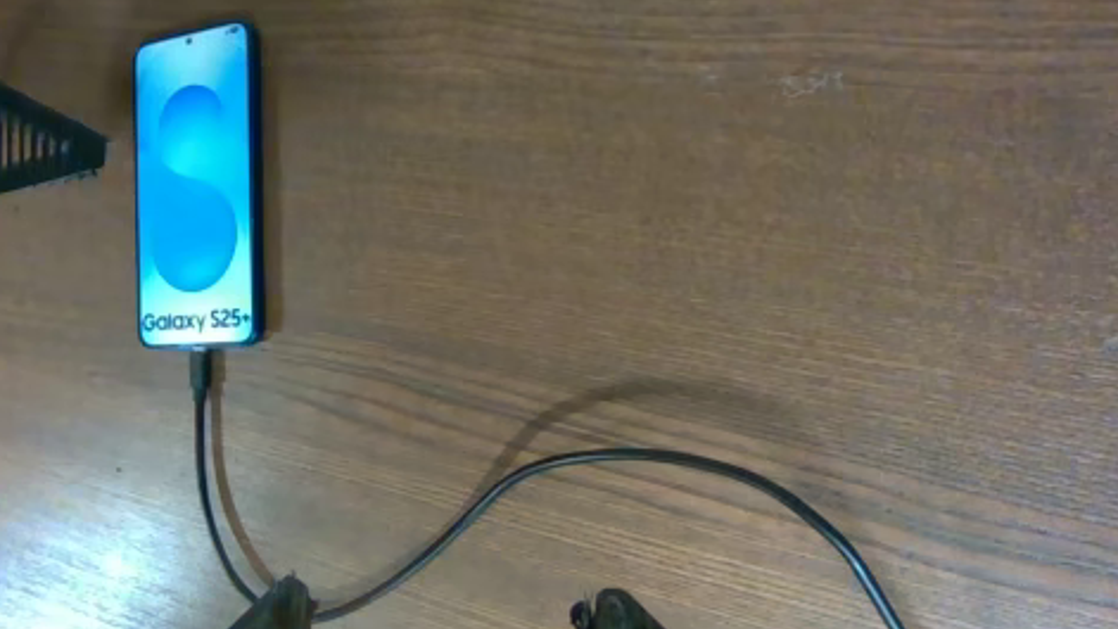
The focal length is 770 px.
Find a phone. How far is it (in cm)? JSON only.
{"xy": [195, 67], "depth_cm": 38.4}
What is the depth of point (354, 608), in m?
0.358
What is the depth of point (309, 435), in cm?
36.9
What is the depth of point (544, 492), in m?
0.325
